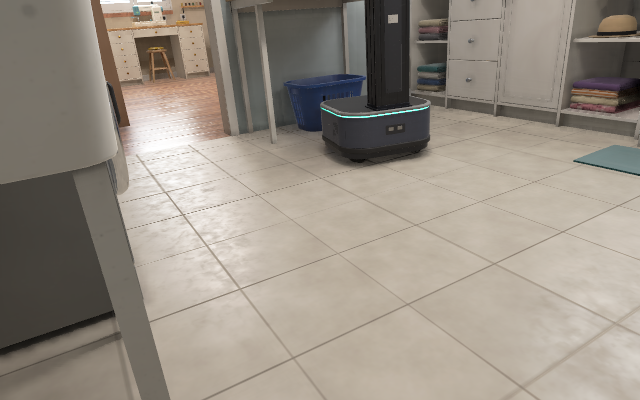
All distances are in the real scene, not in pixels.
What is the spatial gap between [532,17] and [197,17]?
5.906 m

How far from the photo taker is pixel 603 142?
6.831ft

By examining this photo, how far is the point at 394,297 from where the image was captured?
1045 mm

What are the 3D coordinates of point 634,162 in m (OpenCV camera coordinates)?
(1.305, -0.156, 1.775)

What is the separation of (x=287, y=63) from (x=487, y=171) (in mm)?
1580

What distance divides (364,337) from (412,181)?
0.976 m

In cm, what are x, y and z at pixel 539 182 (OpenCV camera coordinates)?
(85.4, -6.8, 166.5)

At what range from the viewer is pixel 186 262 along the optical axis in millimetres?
1280

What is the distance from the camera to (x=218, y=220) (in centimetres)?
154.9

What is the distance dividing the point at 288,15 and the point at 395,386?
8.201 feet

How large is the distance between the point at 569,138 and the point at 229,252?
1842 millimetres

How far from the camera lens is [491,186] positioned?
1663 mm

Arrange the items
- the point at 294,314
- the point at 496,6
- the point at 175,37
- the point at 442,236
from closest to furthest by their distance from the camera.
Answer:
the point at 294,314 < the point at 442,236 < the point at 496,6 < the point at 175,37

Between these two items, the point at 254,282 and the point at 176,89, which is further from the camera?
the point at 176,89

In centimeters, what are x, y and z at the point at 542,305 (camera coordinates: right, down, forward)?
(50.8, 24.1, 97.7)

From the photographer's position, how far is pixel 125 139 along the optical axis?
2921 mm

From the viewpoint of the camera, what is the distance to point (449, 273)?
1.125 m

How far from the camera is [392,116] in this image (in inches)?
76.69

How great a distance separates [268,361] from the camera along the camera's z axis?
87.5cm

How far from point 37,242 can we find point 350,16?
2.591 m

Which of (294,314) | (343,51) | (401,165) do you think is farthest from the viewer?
(343,51)

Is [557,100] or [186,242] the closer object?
[186,242]

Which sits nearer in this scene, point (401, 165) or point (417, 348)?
point (417, 348)
